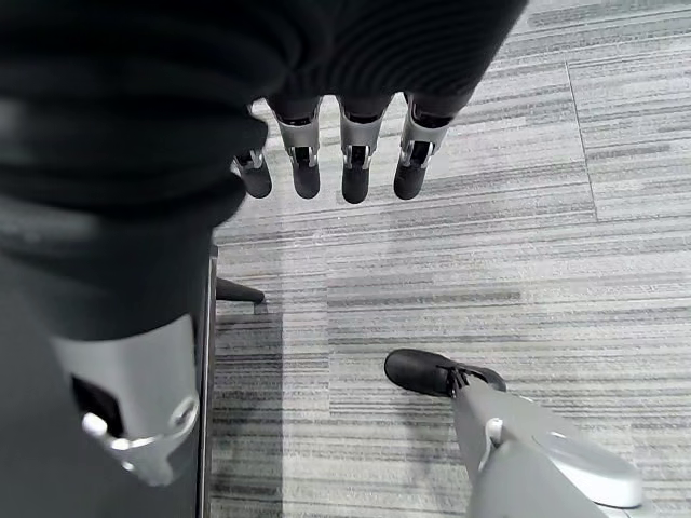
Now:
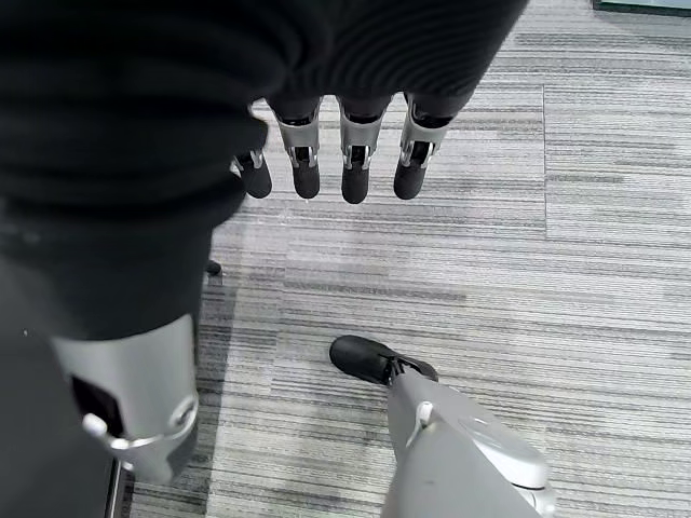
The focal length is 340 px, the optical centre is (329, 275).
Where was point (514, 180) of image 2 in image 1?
[552, 165]
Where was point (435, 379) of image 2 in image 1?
[502, 386]
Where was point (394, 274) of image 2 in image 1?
[439, 279]
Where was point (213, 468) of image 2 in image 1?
[283, 501]
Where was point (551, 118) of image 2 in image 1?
[581, 94]
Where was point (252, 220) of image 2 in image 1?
[287, 244]
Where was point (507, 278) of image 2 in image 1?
[563, 269]
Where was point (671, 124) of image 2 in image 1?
out of view
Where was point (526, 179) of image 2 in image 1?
[565, 162]
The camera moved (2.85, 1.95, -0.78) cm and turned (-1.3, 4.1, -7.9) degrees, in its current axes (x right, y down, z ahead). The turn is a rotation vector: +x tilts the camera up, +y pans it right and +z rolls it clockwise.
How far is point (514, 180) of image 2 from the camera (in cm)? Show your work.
Same point in image 1: (552, 165)
Lens distortion: small
Corrected for the turn = (552, 165) rotated by (1.3, -4.1, 7.9) degrees = (533, 190)
Shift in x = 533 - 514 = 19 px
Pixels from centre = 533 - 329 = 204 px
Depth = (focal length · move right - pixels from centre · move ahead) / shift = (340 · 2.85 - 204 · (-0.78)) / 19 = (969 - (-159.12)) / 19 = 1128.12 / 19 = 59.4 cm
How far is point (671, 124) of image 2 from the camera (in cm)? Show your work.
Same point in image 1: out of view, so can't triangulate
Depth by eye ≈ 58.0 cm
